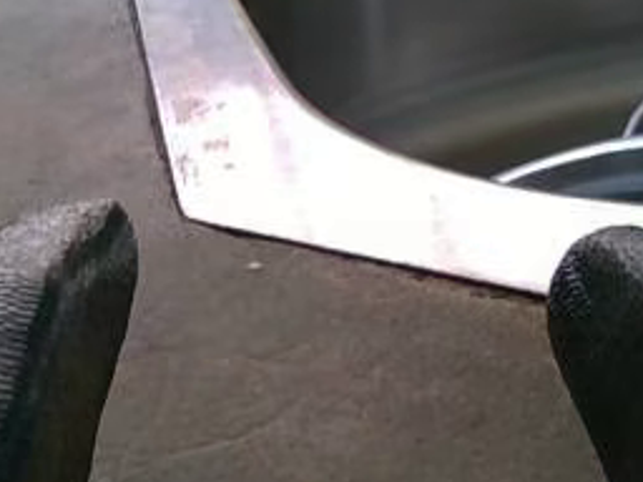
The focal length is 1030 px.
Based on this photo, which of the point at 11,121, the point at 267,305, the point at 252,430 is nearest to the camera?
the point at 252,430

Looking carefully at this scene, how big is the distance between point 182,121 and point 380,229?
0.061 metres

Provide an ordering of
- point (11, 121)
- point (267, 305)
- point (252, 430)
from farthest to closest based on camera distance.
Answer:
point (11, 121)
point (267, 305)
point (252, 430)

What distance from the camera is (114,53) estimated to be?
0.807ft

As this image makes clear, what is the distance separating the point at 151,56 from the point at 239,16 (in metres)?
0.029

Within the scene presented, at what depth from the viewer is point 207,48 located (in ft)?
0.769

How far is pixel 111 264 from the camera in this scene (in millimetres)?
109

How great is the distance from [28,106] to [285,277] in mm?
100

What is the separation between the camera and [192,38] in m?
0.241

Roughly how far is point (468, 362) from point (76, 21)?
179mm

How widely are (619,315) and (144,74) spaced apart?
0.159 meters

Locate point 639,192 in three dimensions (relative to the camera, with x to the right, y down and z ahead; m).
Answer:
(0.116, -0.019, 0.380)

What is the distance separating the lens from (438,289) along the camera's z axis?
0.477ft

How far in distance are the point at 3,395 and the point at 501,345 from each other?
7.9cm

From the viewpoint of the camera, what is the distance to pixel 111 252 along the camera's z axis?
0.108m

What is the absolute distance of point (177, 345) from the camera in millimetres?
144

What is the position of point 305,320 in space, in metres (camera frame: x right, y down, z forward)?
(-0.002, 0.011, 0.144)

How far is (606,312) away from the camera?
0.097m

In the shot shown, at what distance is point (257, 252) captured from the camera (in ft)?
0.526

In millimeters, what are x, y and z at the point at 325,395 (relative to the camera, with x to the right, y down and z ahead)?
(0, 19, 131)

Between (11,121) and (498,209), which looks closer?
(498,209)
